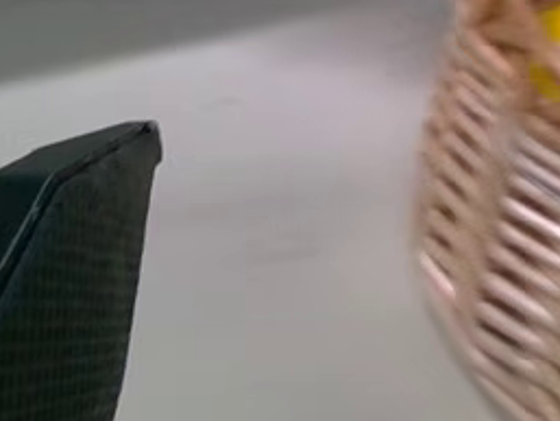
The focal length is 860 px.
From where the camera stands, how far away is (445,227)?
0.235 meters

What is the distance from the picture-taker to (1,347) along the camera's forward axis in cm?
6.6

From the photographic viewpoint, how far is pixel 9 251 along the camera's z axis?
6.9cm

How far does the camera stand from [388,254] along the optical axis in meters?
0.269

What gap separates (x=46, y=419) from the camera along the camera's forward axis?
73 mm

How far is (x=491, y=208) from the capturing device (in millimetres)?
206

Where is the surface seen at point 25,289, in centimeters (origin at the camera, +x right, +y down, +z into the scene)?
(-1.9, 0.6, 6.9)

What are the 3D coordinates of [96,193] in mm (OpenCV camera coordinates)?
(-17, -2, 83)

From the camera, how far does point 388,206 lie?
0.286m

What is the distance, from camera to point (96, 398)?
0.272ft

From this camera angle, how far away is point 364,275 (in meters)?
0.261
